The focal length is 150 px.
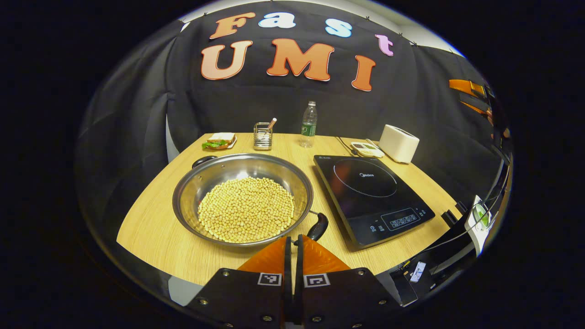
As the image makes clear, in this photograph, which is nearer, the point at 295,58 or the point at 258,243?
the point at 258,243

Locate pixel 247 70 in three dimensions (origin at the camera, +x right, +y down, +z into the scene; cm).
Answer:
(-25.4, -63.7, 63.9)

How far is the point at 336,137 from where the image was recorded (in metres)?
0.865

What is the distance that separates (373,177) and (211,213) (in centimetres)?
43.3

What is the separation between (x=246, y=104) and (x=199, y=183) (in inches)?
26.83

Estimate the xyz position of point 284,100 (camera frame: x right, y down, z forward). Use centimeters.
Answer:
(-4.4, -45.2, 78.0)

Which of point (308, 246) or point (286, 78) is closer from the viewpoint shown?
point (308, 246)

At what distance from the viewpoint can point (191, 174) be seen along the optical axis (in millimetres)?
274

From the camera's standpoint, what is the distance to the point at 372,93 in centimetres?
74.4

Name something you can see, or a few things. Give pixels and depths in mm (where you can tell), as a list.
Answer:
- wooden counter (151, 228)
- black induction cooktop (369, 197): 307 mm
- steel pot (191, 191): 264 mm

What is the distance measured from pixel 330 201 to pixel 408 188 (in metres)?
0.263

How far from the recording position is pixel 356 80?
0.693 metres

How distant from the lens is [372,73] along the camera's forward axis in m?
0.647

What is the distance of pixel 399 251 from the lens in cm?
20.4

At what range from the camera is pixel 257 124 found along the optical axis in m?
0.612

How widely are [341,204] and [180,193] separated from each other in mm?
331

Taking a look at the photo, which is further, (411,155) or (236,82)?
(236,82)

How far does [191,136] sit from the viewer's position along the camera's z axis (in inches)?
32.15
